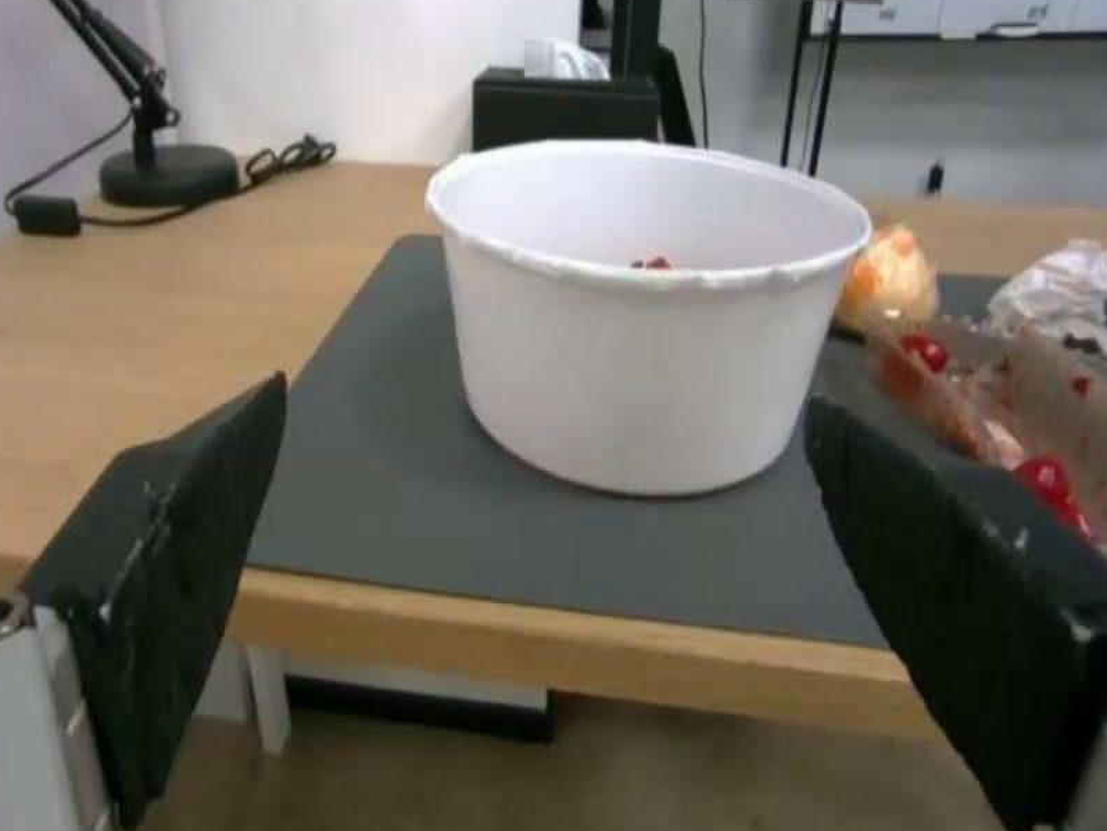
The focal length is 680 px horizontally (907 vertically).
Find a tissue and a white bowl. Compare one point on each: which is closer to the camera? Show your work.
Tissue: pixel (1061, 292), depth ≈ 46.6 cm
White bowl: pixel (637, 382), depth ≈ 30.1 cm
Compare the depths: 30.1 < 46.6
Answer: white bowl
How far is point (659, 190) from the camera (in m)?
0.458
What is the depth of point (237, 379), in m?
0.431
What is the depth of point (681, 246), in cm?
45.0
